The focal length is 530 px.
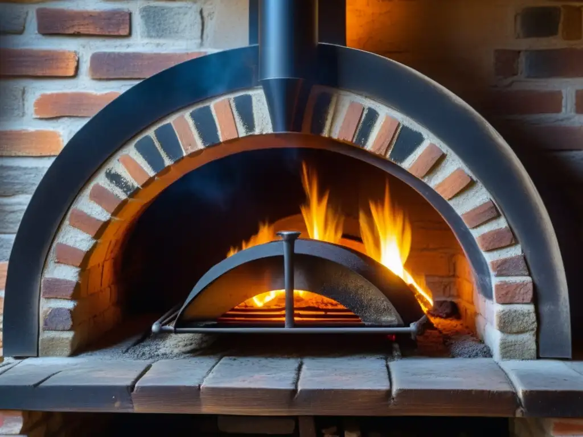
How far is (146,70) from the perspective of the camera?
1.69m

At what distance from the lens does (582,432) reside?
132 centimetres

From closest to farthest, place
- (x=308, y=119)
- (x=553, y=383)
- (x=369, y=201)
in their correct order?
1. (x=553, y=383)
2. (x=308, y=119)
3. (x=369, y=201)

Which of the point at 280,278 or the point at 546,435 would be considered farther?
the point at 280,278

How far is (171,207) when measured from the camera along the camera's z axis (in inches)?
85.7

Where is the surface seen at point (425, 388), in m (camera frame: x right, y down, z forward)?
(0.33, 0.42, 1.30)

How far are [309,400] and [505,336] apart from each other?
23.7 inches

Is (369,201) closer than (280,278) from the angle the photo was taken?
No

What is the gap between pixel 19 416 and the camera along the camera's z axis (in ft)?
4.52

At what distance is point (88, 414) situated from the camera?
1.74 m

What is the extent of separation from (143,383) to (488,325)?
1.01 meters

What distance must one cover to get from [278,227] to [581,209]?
1.11 m

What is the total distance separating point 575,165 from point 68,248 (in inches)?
63.9

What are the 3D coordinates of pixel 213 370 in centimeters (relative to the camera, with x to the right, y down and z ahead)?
(-21, 41, 145)

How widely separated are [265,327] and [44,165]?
88cm

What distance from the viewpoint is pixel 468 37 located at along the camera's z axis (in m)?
1.75

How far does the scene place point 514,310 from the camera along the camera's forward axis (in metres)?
1.49

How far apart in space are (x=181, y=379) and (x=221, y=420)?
396 mm

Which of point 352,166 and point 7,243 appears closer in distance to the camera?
point 7,243

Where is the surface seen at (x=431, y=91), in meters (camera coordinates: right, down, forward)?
(0.40, -0.36, 1.53)

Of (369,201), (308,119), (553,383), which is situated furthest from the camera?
(369,201)

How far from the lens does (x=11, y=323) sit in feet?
5.20

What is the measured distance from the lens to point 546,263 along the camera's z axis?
1.50 m
